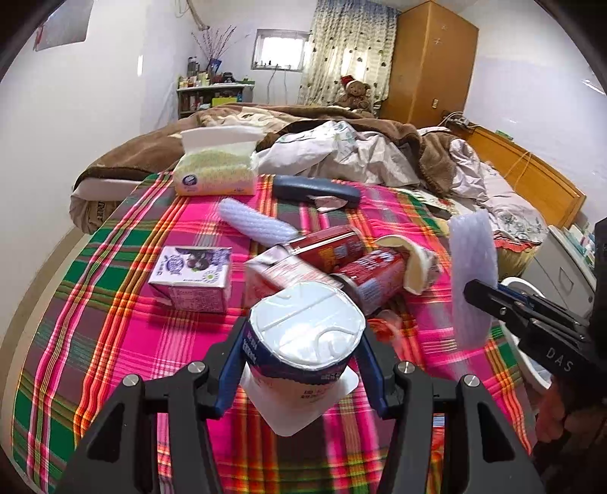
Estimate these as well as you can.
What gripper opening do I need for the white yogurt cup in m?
Just about 0.045 m.

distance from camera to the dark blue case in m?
Depth: 0.358 m.

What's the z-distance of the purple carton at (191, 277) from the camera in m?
Roughly 0.183 m.

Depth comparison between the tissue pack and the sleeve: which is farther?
The tissue pack, I'd say.

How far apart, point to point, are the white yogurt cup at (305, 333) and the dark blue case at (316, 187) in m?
Best guess: 0.308 m.

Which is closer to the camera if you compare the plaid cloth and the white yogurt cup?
Should be the white yogurt cup.

